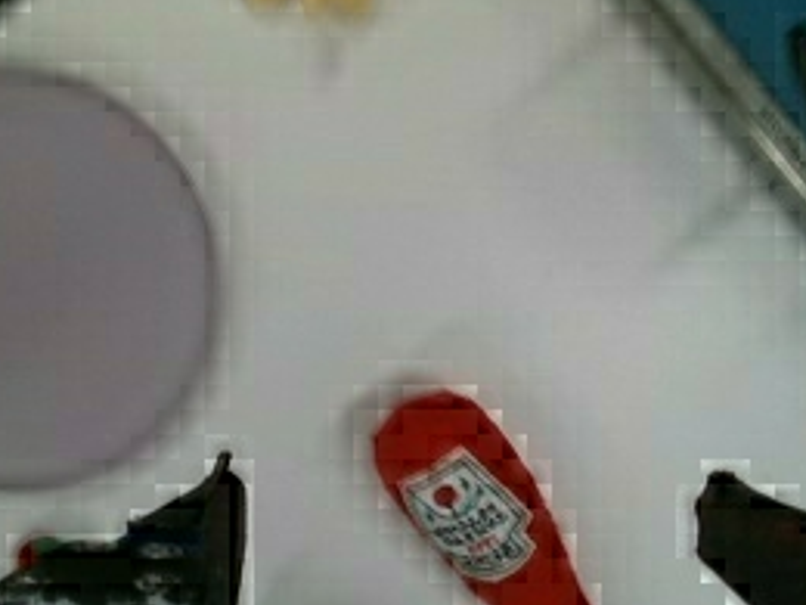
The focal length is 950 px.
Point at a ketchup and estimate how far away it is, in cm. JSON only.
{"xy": [451, 466], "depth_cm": 52.6}
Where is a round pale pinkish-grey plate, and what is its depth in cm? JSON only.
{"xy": [7, 271], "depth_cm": 55.7}
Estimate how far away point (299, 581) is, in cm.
57.0
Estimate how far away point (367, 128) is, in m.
0.57
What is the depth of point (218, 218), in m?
0.57
